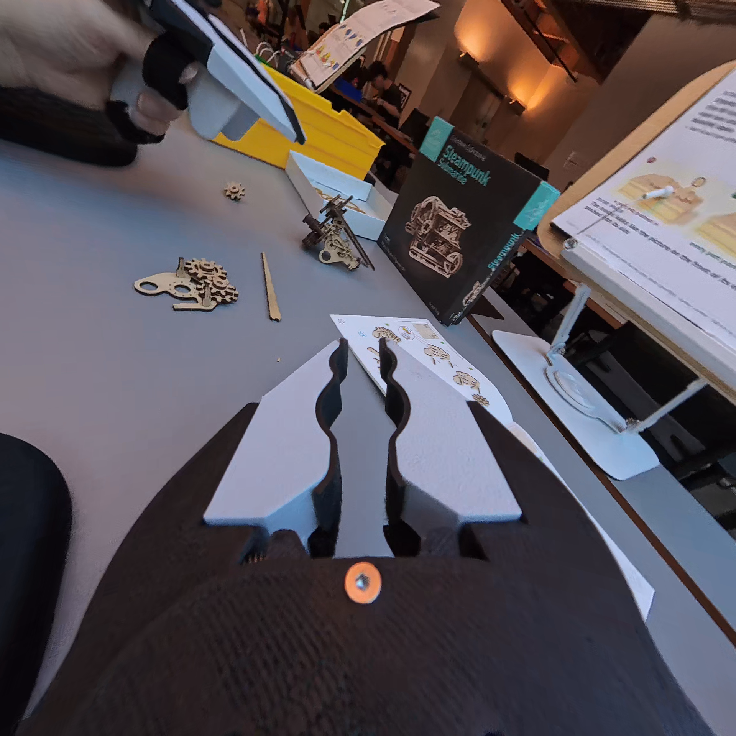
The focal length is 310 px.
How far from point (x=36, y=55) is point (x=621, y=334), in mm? 1423 mm
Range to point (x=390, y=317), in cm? 34.0 cm
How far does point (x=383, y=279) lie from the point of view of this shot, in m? 0.403 m
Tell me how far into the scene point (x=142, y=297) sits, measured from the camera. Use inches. 8.1 in
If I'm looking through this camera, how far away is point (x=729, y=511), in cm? 131.6 cm
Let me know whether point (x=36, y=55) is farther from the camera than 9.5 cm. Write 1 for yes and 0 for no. 1
